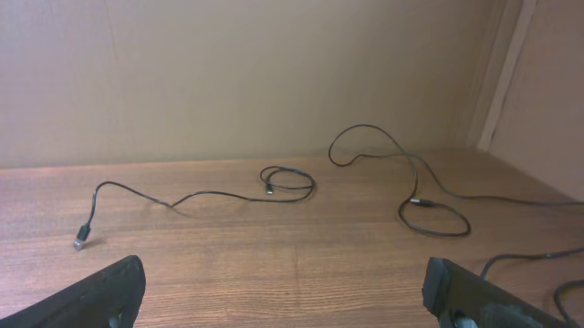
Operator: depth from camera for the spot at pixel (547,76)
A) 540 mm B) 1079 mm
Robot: A
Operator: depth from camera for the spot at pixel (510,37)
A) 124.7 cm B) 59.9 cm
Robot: B
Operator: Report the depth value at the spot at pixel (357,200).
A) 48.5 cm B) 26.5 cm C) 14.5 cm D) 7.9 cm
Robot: A
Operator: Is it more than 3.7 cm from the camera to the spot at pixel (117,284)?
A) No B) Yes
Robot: B
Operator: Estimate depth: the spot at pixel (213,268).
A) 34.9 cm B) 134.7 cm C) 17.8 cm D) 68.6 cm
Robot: A
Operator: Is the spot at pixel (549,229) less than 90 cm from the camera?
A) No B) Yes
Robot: B
